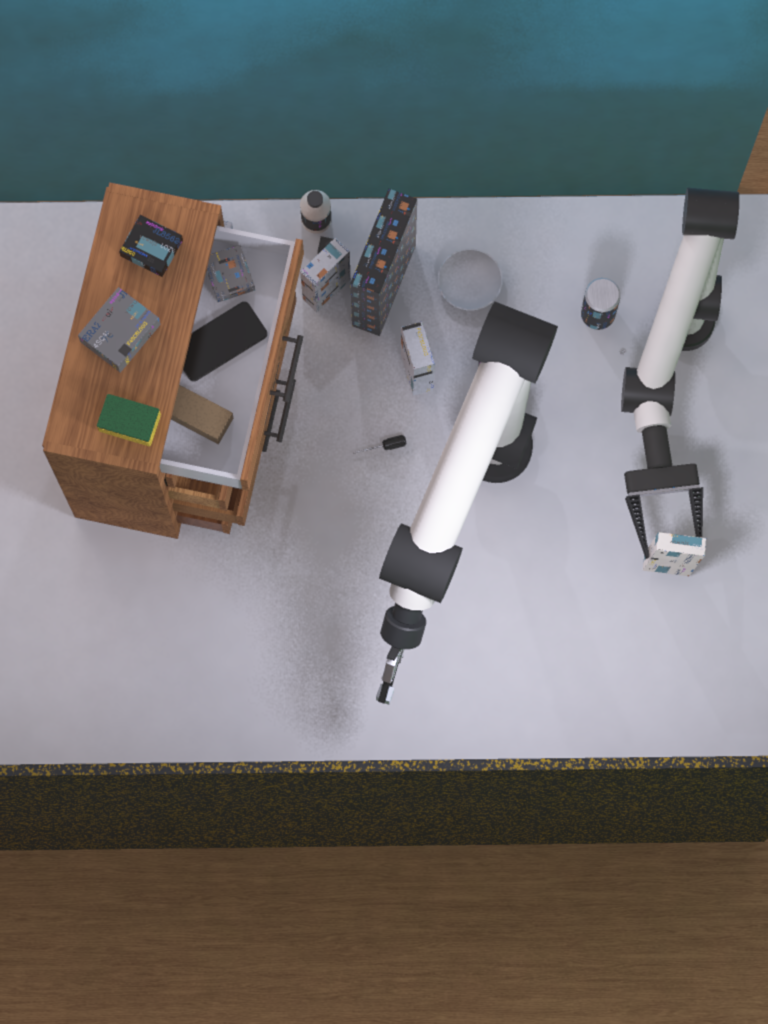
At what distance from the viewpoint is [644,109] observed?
5797 mm

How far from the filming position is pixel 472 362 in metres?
5.24

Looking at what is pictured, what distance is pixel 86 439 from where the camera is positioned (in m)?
4.69

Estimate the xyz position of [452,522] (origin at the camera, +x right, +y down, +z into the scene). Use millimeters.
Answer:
(114, 17, 4634)

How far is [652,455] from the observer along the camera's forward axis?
505.9 cm

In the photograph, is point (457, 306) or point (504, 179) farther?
point (504, 179)

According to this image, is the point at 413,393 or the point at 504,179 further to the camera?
the point at 504,179

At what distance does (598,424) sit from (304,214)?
677 mm

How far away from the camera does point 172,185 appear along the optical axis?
20.379ft

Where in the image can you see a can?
[600, 303]

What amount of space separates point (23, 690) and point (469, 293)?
1.12 metres

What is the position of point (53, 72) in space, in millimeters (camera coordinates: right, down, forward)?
(-661, -879, 5565)

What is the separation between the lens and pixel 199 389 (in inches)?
189.14

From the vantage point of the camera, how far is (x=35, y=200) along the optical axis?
6297 millimetres

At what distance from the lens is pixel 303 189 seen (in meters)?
6.25

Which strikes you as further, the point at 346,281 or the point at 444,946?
the point at 444,946

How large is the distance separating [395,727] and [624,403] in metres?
0.72

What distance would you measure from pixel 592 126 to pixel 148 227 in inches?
57.42
